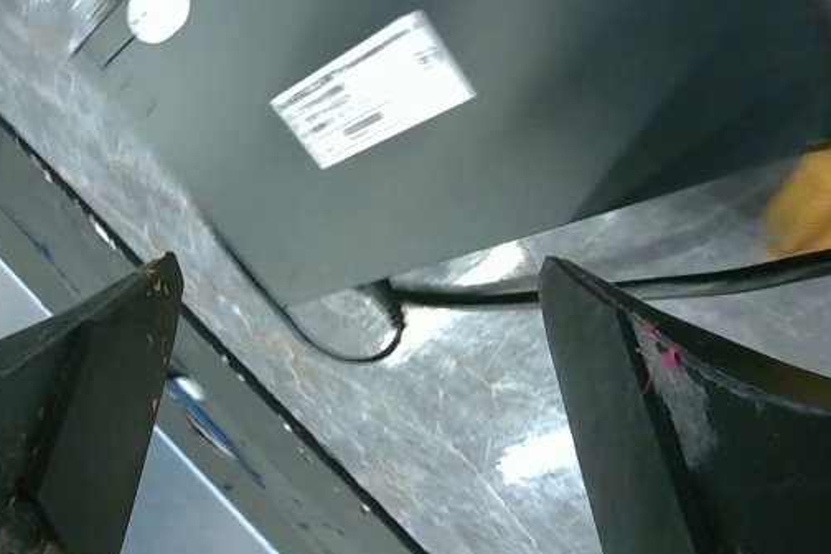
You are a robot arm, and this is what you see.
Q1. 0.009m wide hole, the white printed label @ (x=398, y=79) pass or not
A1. No

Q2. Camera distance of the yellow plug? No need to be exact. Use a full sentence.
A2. From where the picture was taken, the yellow plug is about 0.12m away.

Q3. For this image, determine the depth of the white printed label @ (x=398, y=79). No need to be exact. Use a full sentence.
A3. The white printed label @ (x=398, y=79) appears at a camera distance of 0.14m.

